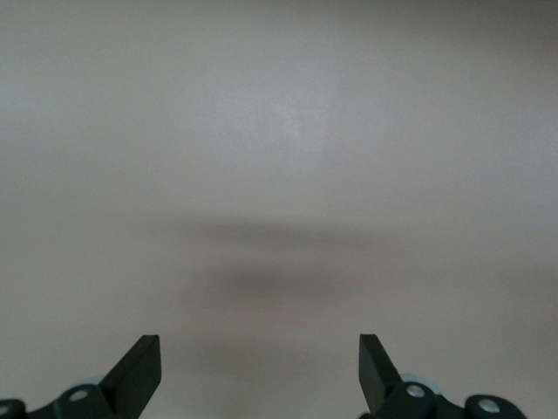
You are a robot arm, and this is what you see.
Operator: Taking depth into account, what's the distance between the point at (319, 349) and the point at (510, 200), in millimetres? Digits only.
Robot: 395
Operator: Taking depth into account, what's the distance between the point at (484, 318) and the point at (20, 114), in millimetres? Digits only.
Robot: 816
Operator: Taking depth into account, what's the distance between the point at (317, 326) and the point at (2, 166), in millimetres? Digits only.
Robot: 570
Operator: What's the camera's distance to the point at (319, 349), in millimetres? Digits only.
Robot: 573
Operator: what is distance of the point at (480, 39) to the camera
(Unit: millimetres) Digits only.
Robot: 499
